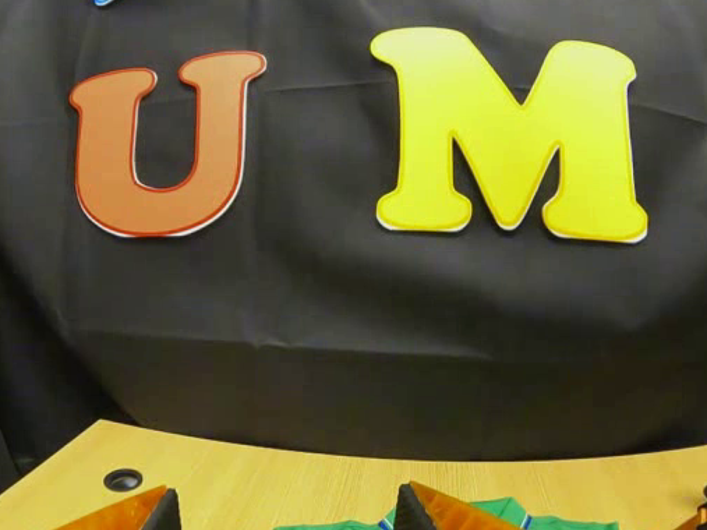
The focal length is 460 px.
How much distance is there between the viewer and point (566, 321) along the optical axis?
49.5cm

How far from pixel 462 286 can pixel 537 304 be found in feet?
0.32

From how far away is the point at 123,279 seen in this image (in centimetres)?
55.5

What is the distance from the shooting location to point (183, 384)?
1.849ft

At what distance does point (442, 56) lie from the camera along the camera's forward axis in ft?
1.58

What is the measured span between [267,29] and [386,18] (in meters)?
0.16

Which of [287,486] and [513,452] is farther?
[513,452]

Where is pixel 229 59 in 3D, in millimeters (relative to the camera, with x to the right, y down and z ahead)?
(-154, -318, 525)

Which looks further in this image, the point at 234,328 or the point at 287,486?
the point at 234,328

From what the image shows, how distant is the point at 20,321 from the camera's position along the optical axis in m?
0.57

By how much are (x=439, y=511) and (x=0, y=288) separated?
73.8 cm

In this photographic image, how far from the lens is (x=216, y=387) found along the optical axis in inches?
21.92

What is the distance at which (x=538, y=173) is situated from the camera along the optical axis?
18.97 inches

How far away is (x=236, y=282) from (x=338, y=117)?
26.1cm

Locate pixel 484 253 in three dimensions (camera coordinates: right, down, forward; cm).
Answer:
(15.1, -1.8, 49.8)

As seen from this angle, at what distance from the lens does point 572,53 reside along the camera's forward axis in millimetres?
459
